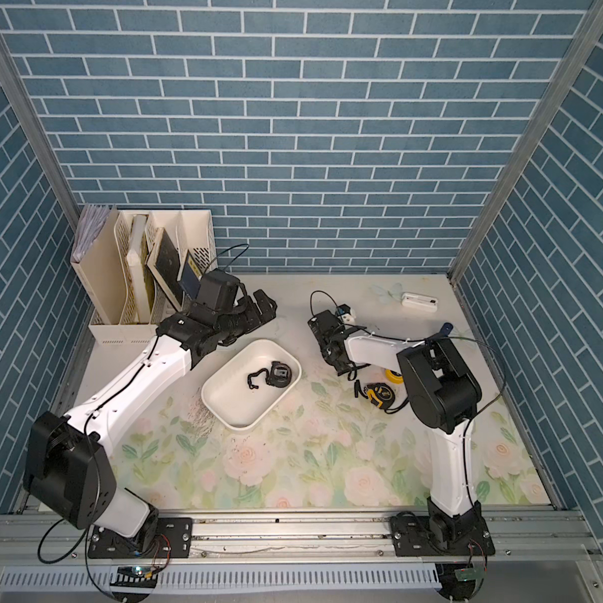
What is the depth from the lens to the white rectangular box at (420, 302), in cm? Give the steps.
Actual span ~ 12.1 cm
Edges: (400, 299), (439, 305)
Span in the image = sqrt((439 - 400)**2 + (305 - 299)**2) = 39 px
Focal length ~ 370 px
Distance from the camera = focal length * actual span / span in the image = 370 * 12.1 / 39 = 114.8 cm
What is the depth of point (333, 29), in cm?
74.4
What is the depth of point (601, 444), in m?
0.732
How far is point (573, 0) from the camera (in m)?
0.723
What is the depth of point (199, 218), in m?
1.027
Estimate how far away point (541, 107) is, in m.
0.849
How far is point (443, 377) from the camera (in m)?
0.593
